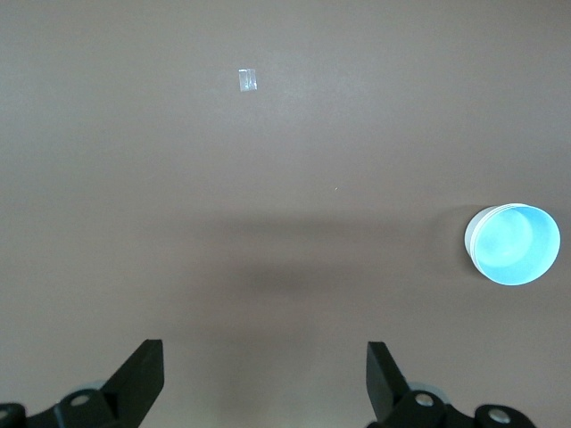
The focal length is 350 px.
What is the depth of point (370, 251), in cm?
56.0
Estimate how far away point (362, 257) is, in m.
0.56
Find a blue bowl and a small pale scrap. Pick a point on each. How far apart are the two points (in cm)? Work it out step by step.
Blue bowl: pixel (512, 245), depth ≈ 54.2 cm
Small pale scrap: pixel (248, 80), depth ≈ 50.8 cm
Gap across the image ≈ 48.1 cm
Depth gap = 54.2 - 50.8 = 3.4 cm
Straight-line distance = sqrt(gap across the image^2 + depth gap^2) = sqrt(48.1^2 + 3.4^2) = 48.2 cm
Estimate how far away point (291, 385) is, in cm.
61.7
